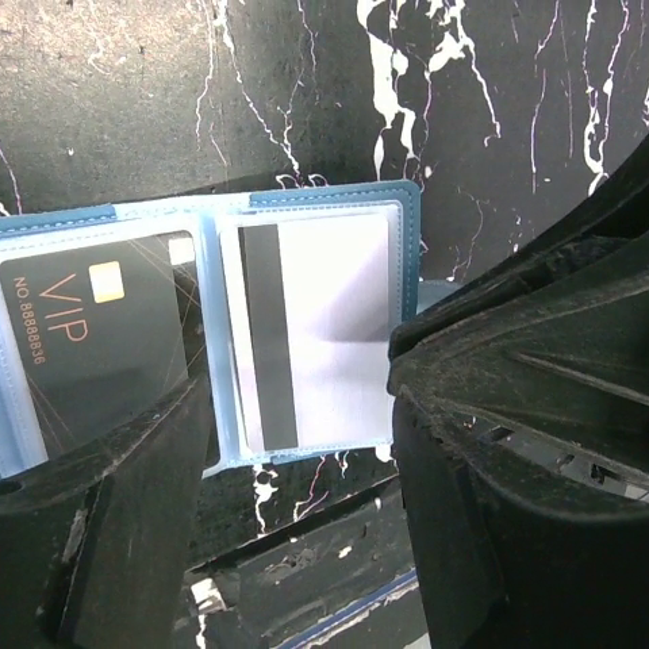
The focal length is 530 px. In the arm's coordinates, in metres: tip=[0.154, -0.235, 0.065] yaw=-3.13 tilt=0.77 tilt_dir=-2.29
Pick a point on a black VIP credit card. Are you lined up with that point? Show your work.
Black VIP credit card: at (106, 314)
Going straight down, the gripper lands at: (241, 354)
Offset right in the picture ≈ -0.042 m
Offset up in the picture ≈ 0.021 m
Picture right, in the arm's axes = (cos(yaw), sin(yaw)) = (cos(-3.13), sin(-3.13)) = (-1.000, -0.012)
Picture up, in the arm's axes = (-sin(yaw), cos(yaw)) = (0.012, -1.000)
Move = offset right × picture right + offset up × picture up = -0.042 × (-1.000, -0.012) + 0.021 × (0.012, -1.000) = (0.042, -0.020) m
New position = tip + move = (0.154, -0.235) + (0.042, -0.020) = (0.196, -0.255) m
Length of the move = √(0.042² + (-0.020)²) = 0.047 m
Lined up (within 0.02 m)? 0.047 ≥ 0.02, so no
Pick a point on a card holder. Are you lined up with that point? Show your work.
Card holder: at (25, 310)
Going straight down, the gripper lands at: (241, 354)
Offset right in the picture ≈ -0.062 m
Offset up in the picture ≈ 0.026 m
Picture right, in the arm's axes = (cos(yaw), sin(yaw)) = (cos(-3.13), sin(-3.13)) = (-1.000, -0.012)
Picture up, in the arm's axes = (-sin(yaw), cos(yaw)) = (0.012, -1.000)
Move = offset right × picture right + offset up × picture up = -0.062 × (-1.000, -0.012) + 0.026 × (0.012, -1.000) = (0.062, -0.025) m
New position = tip + move = (0.154, -0.235) + (0.062, -0.025) = (0.216, -0.260) m
Length of the move = √(0.062² + (-0.025)²) = 0.067 m
Lined up (within 0.02 m)? 0.067 ≥ 0.02, so no
